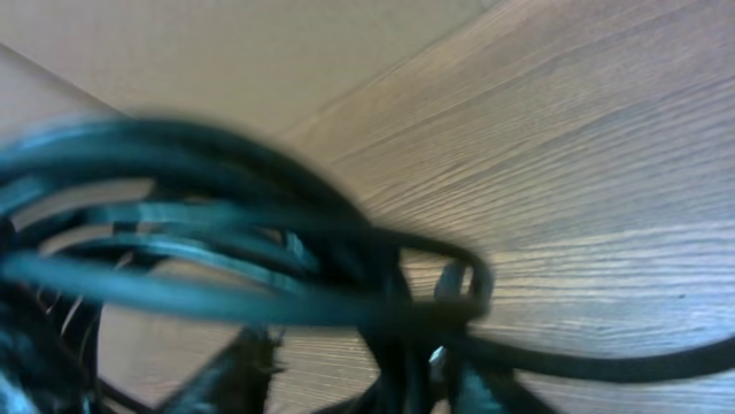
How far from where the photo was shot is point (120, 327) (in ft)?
2.772

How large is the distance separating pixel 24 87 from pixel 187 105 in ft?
1.139

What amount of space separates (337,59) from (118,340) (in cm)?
78.3

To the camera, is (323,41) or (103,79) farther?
(103,79)

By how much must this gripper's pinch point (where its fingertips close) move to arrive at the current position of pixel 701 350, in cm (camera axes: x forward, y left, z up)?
(13.8, -21.2, -5.6)

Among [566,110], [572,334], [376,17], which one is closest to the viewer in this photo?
[572,334]

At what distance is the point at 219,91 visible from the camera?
2.526 ft

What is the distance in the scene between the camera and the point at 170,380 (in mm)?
704

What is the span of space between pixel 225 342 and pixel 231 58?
1.665 ft

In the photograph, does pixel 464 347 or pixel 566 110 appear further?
pixel 566 110

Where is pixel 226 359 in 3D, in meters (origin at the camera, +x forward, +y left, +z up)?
(0.071, 0.026, -0.029)

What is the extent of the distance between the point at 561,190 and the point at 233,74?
626 mm

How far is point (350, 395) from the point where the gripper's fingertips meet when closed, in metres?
0.353

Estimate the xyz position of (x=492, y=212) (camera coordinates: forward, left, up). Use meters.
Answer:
(0.382, -0.130, -0.007)

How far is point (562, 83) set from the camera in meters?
0.391

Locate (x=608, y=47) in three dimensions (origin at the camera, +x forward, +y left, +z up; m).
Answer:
(0.373, -0.245, 0.159)

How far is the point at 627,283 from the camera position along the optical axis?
0.901 feet

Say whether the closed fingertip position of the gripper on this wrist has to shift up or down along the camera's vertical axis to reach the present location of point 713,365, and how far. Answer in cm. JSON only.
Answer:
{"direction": "down", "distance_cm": 6.3}

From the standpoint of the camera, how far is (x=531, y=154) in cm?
37.9

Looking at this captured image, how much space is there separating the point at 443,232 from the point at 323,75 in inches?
16.59

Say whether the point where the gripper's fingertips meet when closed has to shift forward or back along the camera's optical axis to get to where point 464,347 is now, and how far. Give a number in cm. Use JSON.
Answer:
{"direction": "back", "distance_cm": 1.7}

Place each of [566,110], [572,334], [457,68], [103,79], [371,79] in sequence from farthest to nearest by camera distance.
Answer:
[103,79] → [371,79] → [457,68] → [566,110] → [572,334]

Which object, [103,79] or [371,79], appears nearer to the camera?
[371,79]

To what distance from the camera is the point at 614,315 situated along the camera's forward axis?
0.271 m

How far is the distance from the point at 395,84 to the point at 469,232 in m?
0.324

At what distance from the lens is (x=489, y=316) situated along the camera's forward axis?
13.20 inches

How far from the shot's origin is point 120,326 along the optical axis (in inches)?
33.29
